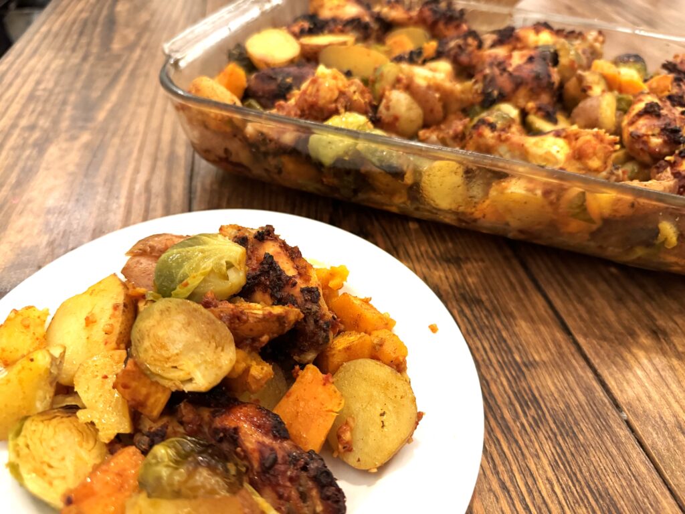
Tell me the distance from the viewpoint to the roasted chicken piece at pixel x=547, y=146.
[A] 1042 mm
[B] 435 mm
[C] 673 mm
[D] 1612 mm
[B] 435 mm
point x=109, y=288 or the halved brussels sprout at pixel x=190, y=471 nearer to camera
[A] the halved brussels sprout at pixel x=190, y=471
[B] point x=109, y=288
[A] the halved brussels sprout at pixel x=190, y=471
Compare the depth of point x=441, y=197 and the sliced potato round at pixel x=372, y=413. Which is farther?
[A] the sliced potato round at pixel x=372, y=413
[B] point x=441, y=197
[B] point x=441, y=197
Work out how far the orange squash chunk at pixel x=310, y=407 is from the camera's viewpoint.
[A] 618 mm
[B] 309 mm
[B] 309 mm
